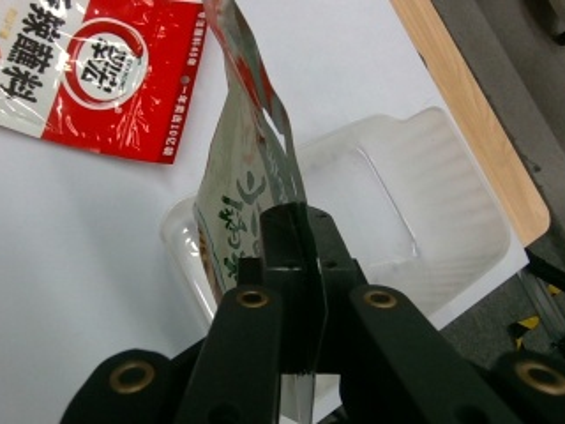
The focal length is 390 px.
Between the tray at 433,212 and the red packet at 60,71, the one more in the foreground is the red packet.
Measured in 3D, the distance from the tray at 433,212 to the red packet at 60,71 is 33.3cm.
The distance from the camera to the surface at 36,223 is 26.3cm.
